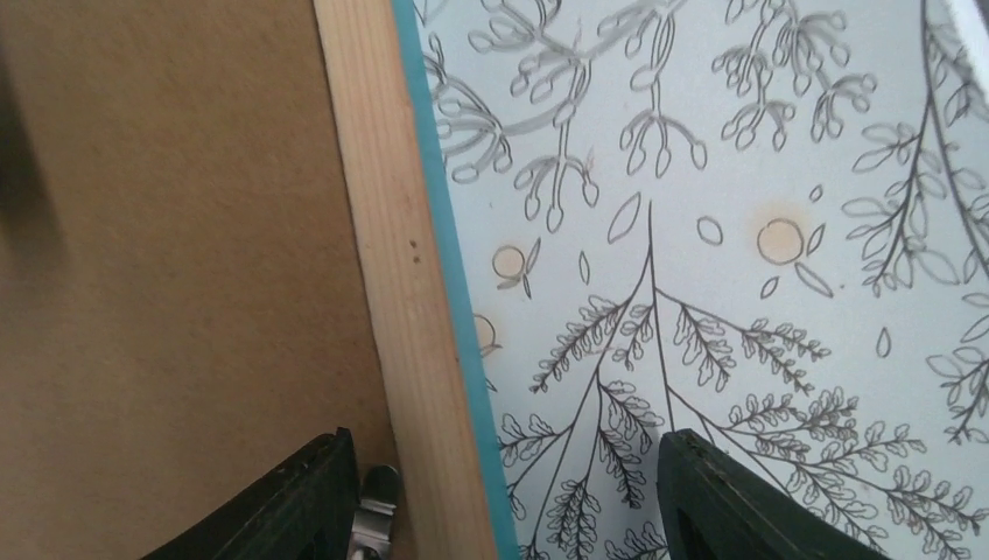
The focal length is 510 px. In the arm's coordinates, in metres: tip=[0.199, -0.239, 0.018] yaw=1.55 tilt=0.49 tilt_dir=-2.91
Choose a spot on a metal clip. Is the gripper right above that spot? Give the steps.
Metal clip: at (383, 483)
Spot straight below the gripper: (513, 442)
Gap right in the image ~ -0.020 m
Gap up in the image ~ -0.001 m
Image right, in the arm's axes = (cos(yaw), sin(yaw)) = (cos(1.55), sin(1.55)) = (0.021, 1.000)
Image up, in the arm's axes = (-sin(yaw), cos(yaw)) = (-1.000, 0.021)
Move = gap right * image right + gap up * image up = -0.020 * (0.021, 1.000) + (-0.001) * (-1.000, 0.021) = (0.001, -0.020) m
New position = tip + move = (0.199, -0.239) + (0.001, -0.020) = (0.200, -0.259) m
Length of the move = sqrt(0.001**2 + (-0.020)**2) = 0.02002 m
Lined up (within 0.02 m)? 0.02002 >= 0.02, so no
